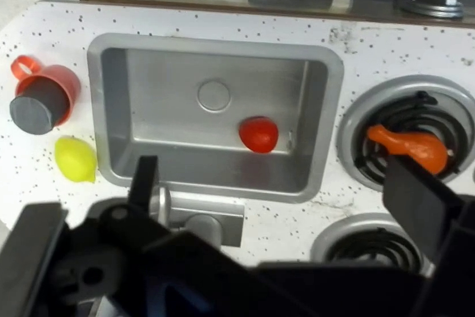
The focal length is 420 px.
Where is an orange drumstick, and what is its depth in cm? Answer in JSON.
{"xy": [414, 146], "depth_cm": 37.0}
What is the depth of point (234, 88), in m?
0.503
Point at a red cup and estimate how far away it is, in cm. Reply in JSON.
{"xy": [63, 83], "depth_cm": 41.8}
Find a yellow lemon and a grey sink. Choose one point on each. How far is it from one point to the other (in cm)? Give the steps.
Yellow lemon: pixel (76, 159), depth ~ 45.6 cm
Grey sink: pixel (215, 44), depth ~ 39.3 cm
Offset in the image plane ~ 18.8 cm
Depth offset = 45.6 - 39.3 = 6.3 cm
Distance = sqrt(offset in the image plane**2 + depth offset**2) = sqrt(18.8**2 + 6.3**2) = 19.8 cm
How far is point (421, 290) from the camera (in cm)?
7.9
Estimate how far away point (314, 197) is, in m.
0.451
